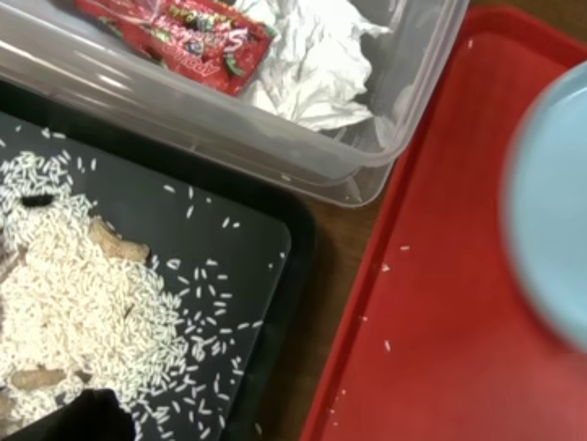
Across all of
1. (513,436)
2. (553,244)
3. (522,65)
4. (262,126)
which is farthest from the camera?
(522,65)

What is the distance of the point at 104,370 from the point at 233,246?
3.77 inches

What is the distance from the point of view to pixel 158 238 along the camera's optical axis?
1.054 ft

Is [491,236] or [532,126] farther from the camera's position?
[491,236]

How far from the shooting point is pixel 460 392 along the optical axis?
0.328m

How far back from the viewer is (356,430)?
1.043 ft

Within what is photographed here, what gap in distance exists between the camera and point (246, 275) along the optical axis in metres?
0.324

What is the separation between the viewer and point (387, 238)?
335 mm

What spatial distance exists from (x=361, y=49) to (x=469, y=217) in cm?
13.1

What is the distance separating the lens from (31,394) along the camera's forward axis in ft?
0.988

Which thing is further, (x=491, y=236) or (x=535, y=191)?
(x=491, y=236)

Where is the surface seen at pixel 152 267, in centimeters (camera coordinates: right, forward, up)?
(-7.9, 31.8, -2.7)

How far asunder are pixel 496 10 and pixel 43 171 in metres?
0.306

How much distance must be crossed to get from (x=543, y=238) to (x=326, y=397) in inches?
6.34

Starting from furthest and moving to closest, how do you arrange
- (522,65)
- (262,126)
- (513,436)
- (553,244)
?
1. (522,65)
2. (513,436)
3. (553,244)
4. (262,126)

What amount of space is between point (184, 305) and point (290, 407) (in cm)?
8.7

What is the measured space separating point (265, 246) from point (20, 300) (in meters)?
0.132

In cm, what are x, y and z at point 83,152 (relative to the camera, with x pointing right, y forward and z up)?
(-11.7, 32.4, 3.9)

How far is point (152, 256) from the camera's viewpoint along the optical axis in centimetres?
32.0

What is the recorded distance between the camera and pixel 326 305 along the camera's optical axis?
32.7 centimetres

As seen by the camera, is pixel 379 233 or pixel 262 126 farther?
pixel 379 233

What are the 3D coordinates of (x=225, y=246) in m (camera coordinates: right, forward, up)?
(-0.039, 0.325, -0.016)

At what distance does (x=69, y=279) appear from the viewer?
31.2cm
